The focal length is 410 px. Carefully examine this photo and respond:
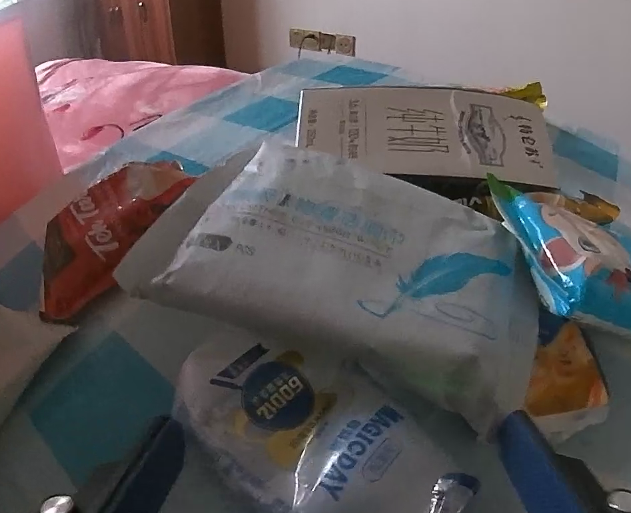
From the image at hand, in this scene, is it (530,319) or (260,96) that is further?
(260,96)

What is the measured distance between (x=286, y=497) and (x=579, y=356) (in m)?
0.11

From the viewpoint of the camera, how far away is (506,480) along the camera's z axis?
107 millimetres

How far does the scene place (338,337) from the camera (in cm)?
11.6

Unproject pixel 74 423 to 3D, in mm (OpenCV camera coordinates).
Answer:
(-93, 60, 128)

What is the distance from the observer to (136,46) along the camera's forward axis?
1.89 meters

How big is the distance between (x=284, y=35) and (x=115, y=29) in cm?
110.0

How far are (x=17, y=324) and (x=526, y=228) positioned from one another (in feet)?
0.76

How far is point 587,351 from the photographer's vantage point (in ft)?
0.40

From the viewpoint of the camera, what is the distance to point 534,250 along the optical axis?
0.422 feet

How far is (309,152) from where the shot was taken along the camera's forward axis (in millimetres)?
171

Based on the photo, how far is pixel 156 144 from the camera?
0.28 meters

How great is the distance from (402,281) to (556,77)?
50.66 inches

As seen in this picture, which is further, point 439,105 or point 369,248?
point 439,105

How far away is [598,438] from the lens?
112mm

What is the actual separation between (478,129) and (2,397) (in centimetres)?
25.9

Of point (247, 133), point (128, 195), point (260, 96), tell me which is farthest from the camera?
point (260, 96)

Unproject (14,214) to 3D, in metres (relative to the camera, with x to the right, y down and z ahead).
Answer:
(-0.218, -0.037, 0.238)

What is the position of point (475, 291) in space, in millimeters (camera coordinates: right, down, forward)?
(51, 11, 124)

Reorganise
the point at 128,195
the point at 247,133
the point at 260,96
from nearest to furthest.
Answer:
1. the point at 128,195
2. the point at 247,133
3. the point at 260,96

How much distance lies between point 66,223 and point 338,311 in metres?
0.15

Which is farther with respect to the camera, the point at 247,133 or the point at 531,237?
the point at 247,133

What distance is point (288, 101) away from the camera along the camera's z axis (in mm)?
325
